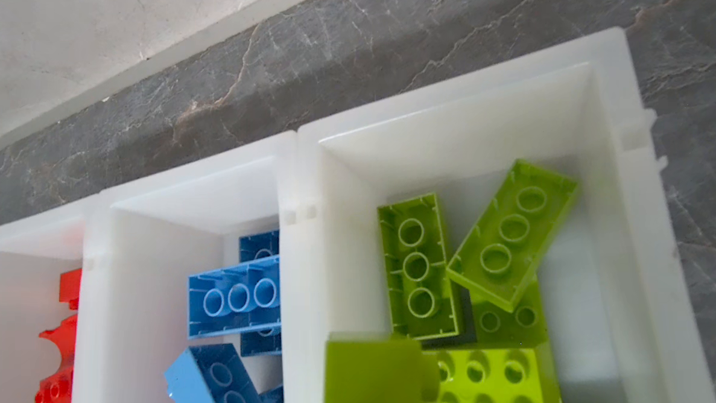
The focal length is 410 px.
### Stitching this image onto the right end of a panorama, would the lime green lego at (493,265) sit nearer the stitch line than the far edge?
No

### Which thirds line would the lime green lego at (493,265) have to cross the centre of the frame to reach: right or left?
Left

